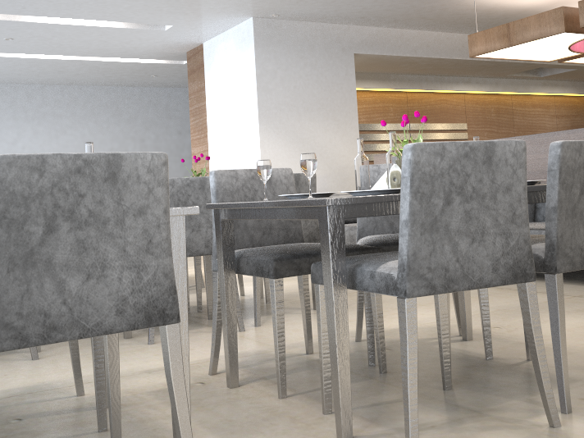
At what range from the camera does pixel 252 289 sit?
5141mm

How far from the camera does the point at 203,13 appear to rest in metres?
7.06

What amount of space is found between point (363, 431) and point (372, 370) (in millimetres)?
665

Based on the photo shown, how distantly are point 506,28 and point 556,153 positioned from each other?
4979 millimetres

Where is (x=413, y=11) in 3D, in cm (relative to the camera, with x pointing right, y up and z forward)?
(129, 219, 752)

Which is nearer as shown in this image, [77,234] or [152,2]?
[77,234]

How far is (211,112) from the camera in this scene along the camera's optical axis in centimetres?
835

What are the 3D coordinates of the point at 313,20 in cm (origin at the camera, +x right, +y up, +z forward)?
(24, 213, 765)

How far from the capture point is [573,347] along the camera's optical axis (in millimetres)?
2879

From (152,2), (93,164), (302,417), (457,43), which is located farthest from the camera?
(457,43)

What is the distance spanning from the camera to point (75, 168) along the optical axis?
146 centimetres

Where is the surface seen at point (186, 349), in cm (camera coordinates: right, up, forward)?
(-26, -32, 180)

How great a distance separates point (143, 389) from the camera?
2.60 m

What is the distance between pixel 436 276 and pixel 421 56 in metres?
7.03

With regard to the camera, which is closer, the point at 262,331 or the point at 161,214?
the point at 161,214

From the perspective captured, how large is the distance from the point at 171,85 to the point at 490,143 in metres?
10.1

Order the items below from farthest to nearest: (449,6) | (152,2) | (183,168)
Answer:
(183,168) > (449,6) > (152,2)

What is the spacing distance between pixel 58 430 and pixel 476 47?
5.87 meters

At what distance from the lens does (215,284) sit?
2.73 metres

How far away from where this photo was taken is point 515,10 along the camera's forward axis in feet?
25.4

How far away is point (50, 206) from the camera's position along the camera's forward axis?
1.44m

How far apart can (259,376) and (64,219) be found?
1.39 metres

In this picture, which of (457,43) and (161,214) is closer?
(161,214)
